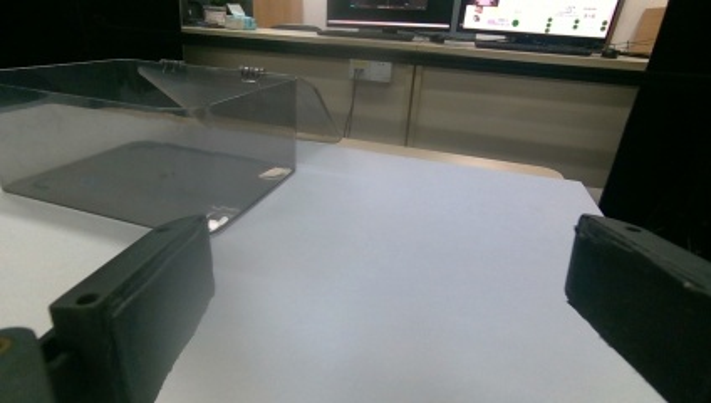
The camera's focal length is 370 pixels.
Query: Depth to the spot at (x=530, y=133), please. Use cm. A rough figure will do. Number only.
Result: 145
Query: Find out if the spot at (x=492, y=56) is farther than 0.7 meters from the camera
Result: Yes
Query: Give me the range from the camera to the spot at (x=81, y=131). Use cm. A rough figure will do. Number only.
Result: 27
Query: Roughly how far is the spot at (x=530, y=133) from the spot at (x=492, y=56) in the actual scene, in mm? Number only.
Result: 530
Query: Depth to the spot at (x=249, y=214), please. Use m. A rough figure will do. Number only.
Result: 0.31
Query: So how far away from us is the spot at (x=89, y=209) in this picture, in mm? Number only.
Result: 301
